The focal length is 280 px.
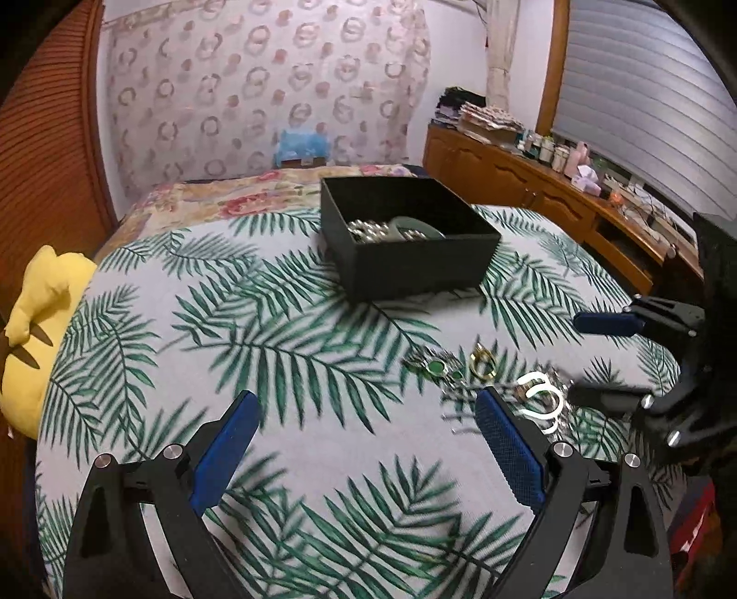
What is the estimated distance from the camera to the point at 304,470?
5.13 inches

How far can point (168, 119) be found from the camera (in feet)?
3.885

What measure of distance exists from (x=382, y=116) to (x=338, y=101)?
1.137 ft

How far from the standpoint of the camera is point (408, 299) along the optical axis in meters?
0.228

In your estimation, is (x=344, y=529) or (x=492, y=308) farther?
(x=492, y=308)

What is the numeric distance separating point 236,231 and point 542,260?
368 mm

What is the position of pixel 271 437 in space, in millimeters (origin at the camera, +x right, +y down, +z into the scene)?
(-53, 69, 140)

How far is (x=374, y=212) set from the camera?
293mm

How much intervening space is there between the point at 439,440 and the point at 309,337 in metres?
0.109

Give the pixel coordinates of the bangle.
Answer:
(414, 225)

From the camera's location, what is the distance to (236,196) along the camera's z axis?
1.030 metres

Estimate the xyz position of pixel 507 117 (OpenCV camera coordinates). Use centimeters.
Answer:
(89.1, -126.0, 133.4)

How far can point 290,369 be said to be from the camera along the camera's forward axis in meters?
0.173

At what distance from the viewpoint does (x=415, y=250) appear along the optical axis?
0.195 metres

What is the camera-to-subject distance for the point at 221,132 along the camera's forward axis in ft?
4.694

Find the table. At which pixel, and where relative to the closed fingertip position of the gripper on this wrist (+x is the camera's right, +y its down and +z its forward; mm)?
[277, 332], offset (-64, -22, 61)

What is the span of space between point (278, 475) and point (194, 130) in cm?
210.1

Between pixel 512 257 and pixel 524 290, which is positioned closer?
pixel 524 290

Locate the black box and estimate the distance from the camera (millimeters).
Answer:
(414, 257), 199 millimeters

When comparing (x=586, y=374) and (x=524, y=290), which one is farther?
(x=524, y=290)
